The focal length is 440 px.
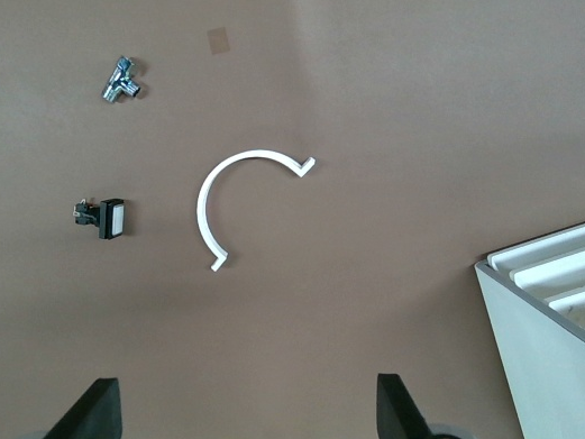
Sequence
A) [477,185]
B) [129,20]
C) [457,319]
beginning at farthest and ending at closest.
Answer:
[457,319]
[477,185]
[129,20]

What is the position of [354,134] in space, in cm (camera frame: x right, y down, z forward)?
(8.1, -11.2, 57.5)

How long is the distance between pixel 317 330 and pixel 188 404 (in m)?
0.228

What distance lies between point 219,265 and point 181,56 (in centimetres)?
27.7

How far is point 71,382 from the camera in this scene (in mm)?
638

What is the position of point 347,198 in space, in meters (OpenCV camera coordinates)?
(0.074, -0.029, 0.591)

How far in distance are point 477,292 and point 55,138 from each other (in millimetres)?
618

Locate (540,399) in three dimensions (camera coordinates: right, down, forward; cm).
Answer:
(30.9, 22.4, 54.8)

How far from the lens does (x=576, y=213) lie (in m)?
0.601

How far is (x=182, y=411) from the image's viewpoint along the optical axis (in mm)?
651

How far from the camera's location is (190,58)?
21.70 inches

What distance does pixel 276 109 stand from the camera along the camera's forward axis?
56.6cm

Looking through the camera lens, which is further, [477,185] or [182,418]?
[182,418]

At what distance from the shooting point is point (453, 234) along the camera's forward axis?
60.4 centimetres

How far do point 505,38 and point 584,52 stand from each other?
0.335 feet

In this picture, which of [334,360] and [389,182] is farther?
[334,360]

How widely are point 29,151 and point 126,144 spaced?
0.434 feet

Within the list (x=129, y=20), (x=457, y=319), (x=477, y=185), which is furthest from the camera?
(x=457, y=319)

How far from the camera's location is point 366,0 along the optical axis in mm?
542

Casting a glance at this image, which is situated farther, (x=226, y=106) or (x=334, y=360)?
(x=334, y=360)

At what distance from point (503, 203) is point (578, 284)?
135 mm

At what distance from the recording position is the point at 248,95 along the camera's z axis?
562 millimetres

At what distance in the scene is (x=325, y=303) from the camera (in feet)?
2.038
